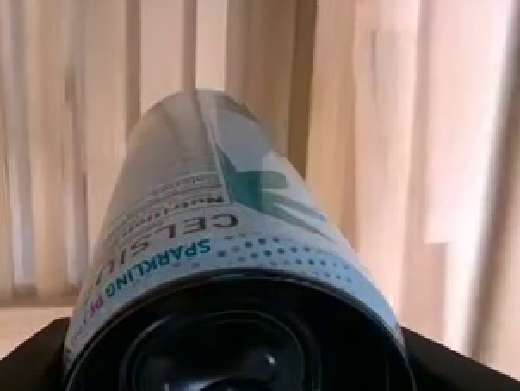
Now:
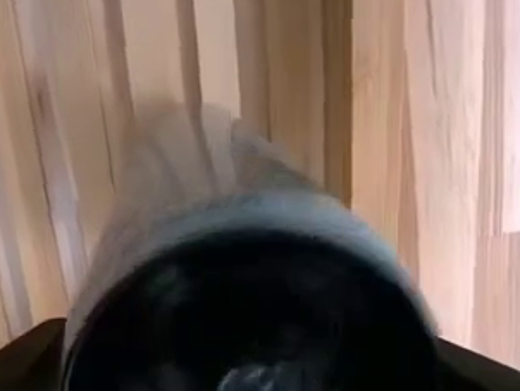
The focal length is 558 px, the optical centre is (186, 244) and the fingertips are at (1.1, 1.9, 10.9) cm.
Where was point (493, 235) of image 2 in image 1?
[417, 243]
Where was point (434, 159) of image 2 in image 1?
[373, 173]
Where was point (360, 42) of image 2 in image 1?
[320, 71]
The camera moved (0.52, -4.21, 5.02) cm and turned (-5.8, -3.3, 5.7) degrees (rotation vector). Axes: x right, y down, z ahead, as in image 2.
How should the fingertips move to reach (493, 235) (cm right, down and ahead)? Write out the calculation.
Match in image 1: (417, 243)
Lens distortion: small
Without the rotation = (417, 243) rotated by (5.8, 3.3, -5.7) degrees = (453, 160)
Parallax in y = 160 - 235 = -75 px
Pixels from centre = 160 - 244 = -84 px
Depth = (focal length * move down - pixels from centre * move ahead) / parallax = (558 * (-4.21) - (-84) * 5.02) / (-75) = (-2349.18 - (-421.68)) / (-75) = -1927.5 / (-75) = 25.7 cm
Right of the camera = (x - centre x) * depth / focal length = (493 - 186) * 25.7 / 558 = 14.1 cm
Down from the camera = (y - centre y) * depth / focal length = (235 - 244) * 25.7 / 558 = -0.4 cm
Offset = (right, down, depth) - fingertips = (14.1, -0.4, 25.7) - (1.1, 1.9, 10.9) = (13.0, -2.3, 14.8) cm
Between the fingers? no
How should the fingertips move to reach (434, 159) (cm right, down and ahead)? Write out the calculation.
Match in image 1: (373, 173)
Lens distortion: small
Without the rotation = (373, 173) rotated by (5.8, 3.3, -5.7) degrees = (402, 92)
Parallax in y = 92 - 159 = -67 px
Pixels from centre = 92 - 244 = -152 px
Depth = (focal length * move down - pixels from centre * move ahead) / parallax = (558 * (-4.21) - (-152) * 5.02) / (-67) = (-2349.18 - (-763.04)) / (-67) = -1586.14 / (-67) = 23.7 cm
Right of the camera = (x - centre x) * depth / focal length = (434 - 186) * 23.7 / 558 = 10.5 cm
Down from the camera = (y - centre y) * depth / focal length = (159 - 244) * 23.7 / 558 = -3.6 cm
Offset = (right, down, depth) - fingertips = (10.5, -3.6, 23.7) - (1.1, 1.9, 10.9) = (9.4, -5.5, 12.8) cm
Between the fingers? no
